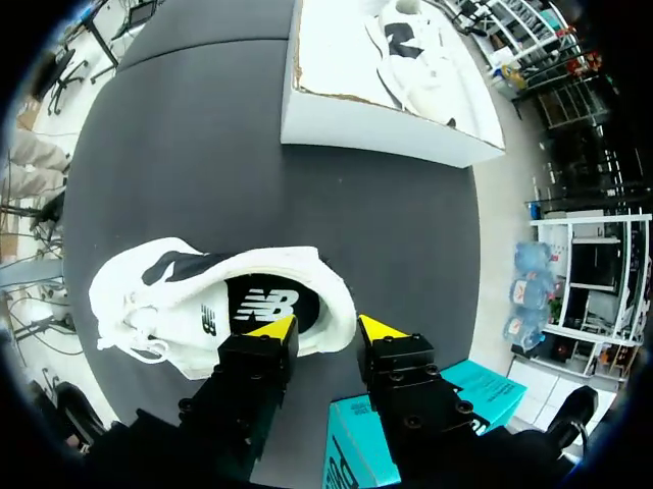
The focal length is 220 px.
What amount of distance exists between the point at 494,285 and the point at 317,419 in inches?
18.17

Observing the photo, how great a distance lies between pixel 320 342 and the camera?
0.145 metres

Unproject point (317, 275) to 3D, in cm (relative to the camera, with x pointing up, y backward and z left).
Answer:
(-2.3, -14.1, 0.7)

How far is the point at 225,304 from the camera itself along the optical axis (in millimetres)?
141

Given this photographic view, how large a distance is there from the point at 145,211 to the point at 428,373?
294mm

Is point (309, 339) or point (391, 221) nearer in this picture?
point (309, 339)

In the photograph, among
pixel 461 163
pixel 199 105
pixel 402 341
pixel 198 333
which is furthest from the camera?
pixel 461 163

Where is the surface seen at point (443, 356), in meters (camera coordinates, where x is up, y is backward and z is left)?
(-0.198, -0.293, -0.196)

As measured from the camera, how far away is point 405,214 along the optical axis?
0.876ft

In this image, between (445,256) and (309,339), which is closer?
(309,339)

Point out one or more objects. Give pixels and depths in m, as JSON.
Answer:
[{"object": "shoe", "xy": [205, 307], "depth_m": 0.134}, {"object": "white shoebox", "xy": [388, 126], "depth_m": 0.186}]

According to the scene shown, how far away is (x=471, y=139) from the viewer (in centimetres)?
18.7

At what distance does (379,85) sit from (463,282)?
340mm

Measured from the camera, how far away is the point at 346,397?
0.248 m

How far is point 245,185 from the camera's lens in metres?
0.218

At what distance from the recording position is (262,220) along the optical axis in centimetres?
22.3

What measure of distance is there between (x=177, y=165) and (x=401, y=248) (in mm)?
295

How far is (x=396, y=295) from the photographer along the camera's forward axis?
264 millimetres
